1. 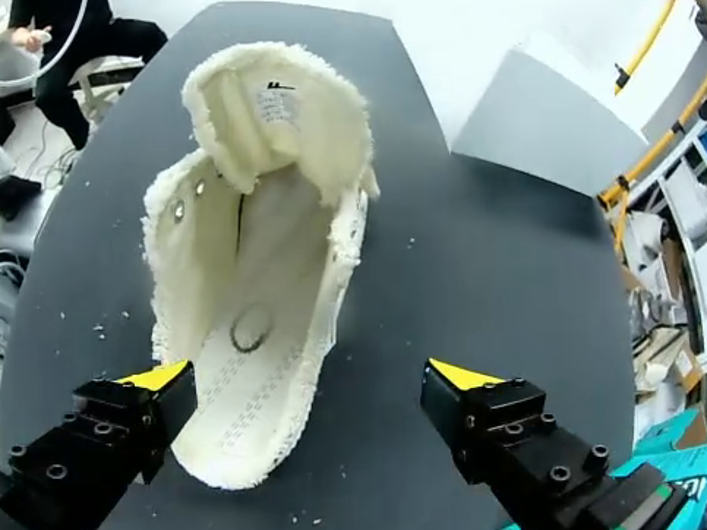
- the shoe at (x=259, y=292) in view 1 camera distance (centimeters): 18.9
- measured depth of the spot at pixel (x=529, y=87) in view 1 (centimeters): 22.0
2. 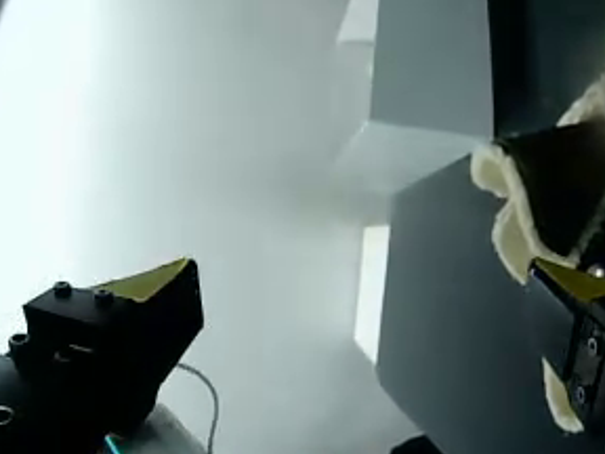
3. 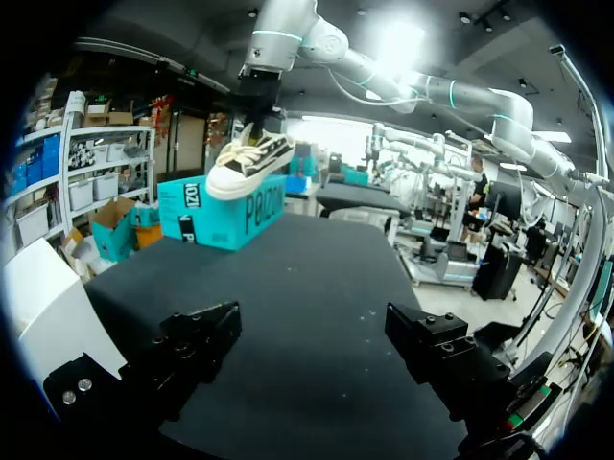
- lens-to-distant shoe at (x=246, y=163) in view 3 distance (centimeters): 35.7
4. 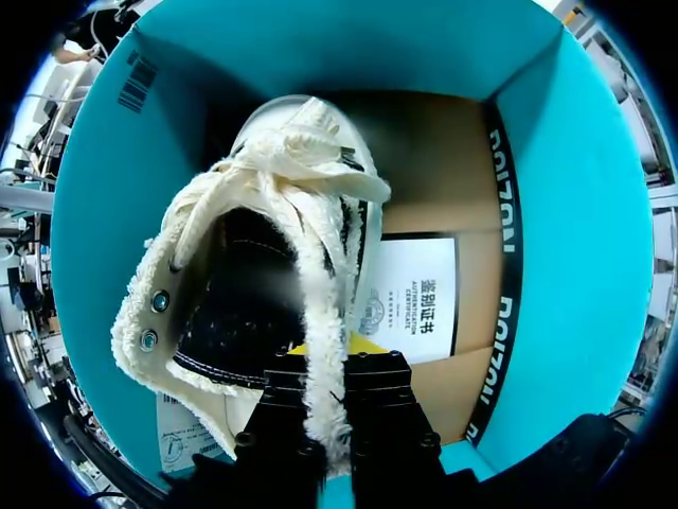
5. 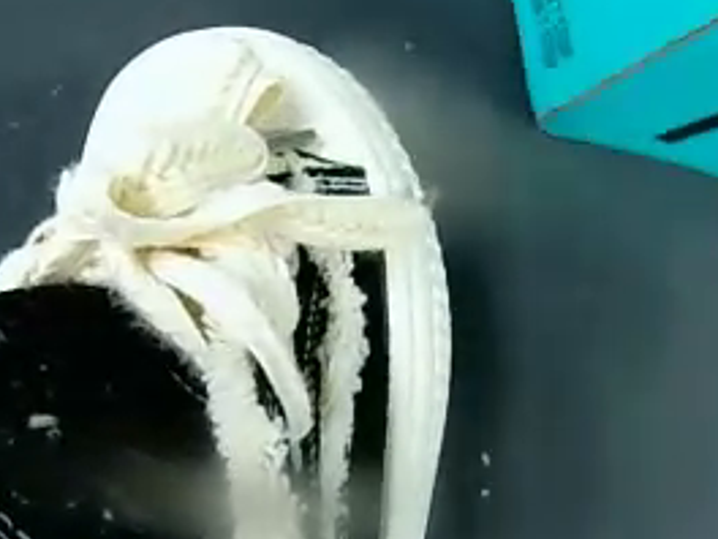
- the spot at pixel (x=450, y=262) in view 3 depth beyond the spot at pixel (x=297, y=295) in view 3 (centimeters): 128.0
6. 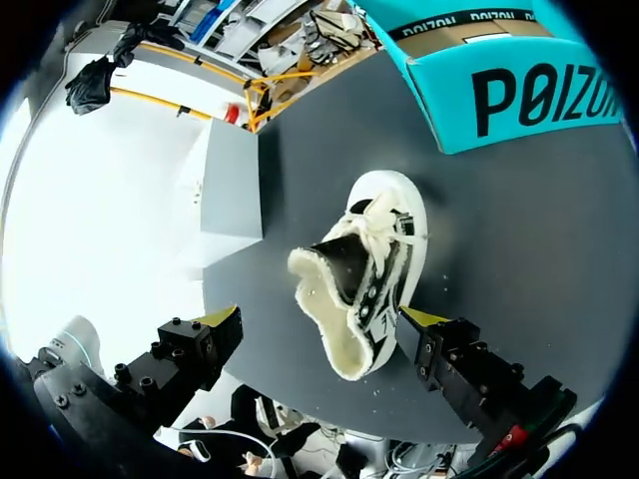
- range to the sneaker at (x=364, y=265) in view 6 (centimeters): 18.3
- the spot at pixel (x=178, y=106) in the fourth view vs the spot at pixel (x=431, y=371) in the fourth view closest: spot at pixel (x=178, y=106) in the fourth view
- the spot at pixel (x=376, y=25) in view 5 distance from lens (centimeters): 24.0
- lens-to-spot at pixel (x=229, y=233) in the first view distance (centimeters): 17.9
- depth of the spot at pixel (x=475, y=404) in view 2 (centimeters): 42.4
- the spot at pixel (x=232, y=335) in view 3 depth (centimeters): 9.0
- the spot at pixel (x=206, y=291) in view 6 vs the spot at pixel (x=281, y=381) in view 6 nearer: spot at pixel (x=281, y=381) in view 6
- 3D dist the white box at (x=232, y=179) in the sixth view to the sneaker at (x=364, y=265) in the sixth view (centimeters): 35.2
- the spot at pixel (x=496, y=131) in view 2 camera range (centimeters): 43.1
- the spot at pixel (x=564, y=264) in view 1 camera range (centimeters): 29.0
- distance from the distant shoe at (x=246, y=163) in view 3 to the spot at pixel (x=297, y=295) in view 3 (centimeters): 26.6
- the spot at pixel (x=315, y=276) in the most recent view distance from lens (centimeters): 20.4
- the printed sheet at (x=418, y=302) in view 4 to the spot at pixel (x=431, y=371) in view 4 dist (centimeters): 7.1
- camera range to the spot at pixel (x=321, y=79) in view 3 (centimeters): 391.4
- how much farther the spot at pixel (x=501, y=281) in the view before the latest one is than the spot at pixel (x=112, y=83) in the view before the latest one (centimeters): 3.5
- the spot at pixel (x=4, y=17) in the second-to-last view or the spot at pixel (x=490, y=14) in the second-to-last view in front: spot at pixel (x=4, y=17) in the second-to-last view
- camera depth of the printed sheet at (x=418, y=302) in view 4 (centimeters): 17.4
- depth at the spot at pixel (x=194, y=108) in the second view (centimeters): 170.8
